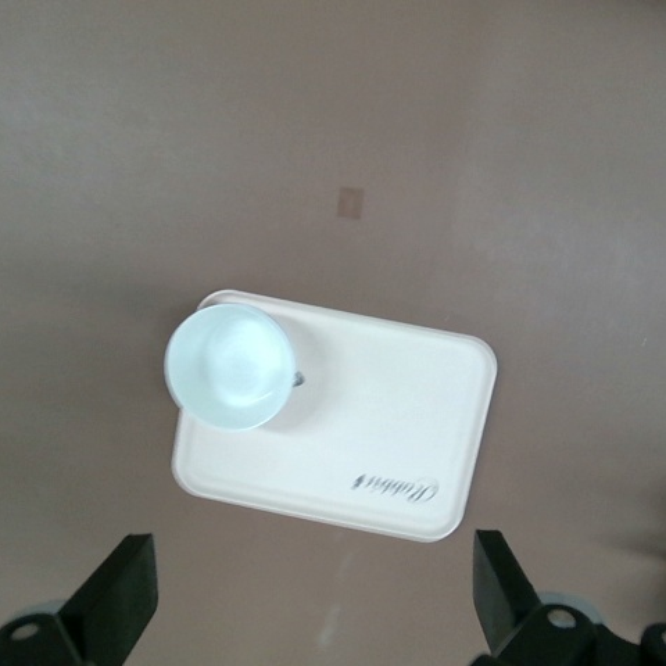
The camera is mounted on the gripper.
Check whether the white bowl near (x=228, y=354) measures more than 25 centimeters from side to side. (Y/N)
N
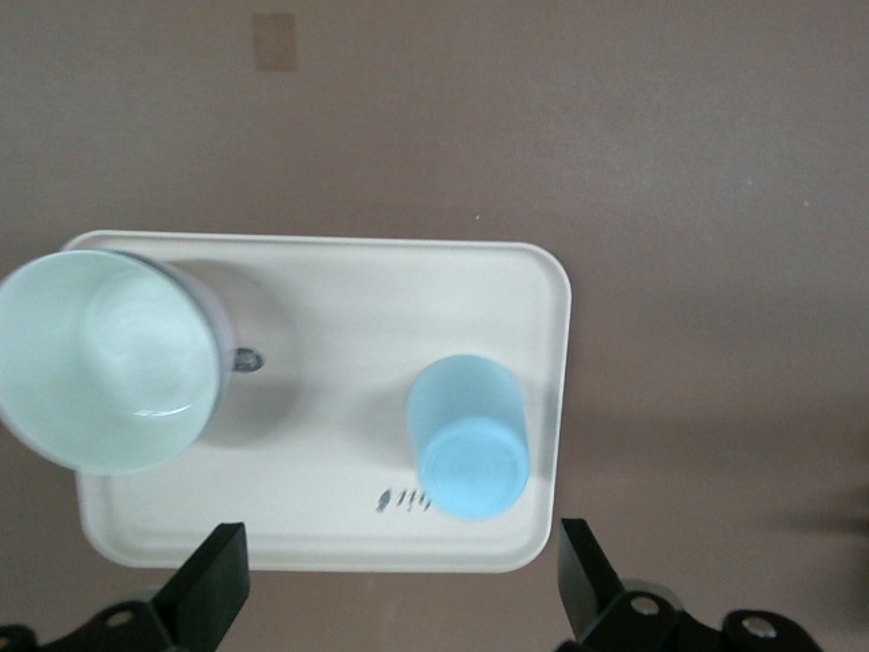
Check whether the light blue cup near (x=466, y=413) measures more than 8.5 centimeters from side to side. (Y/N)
N
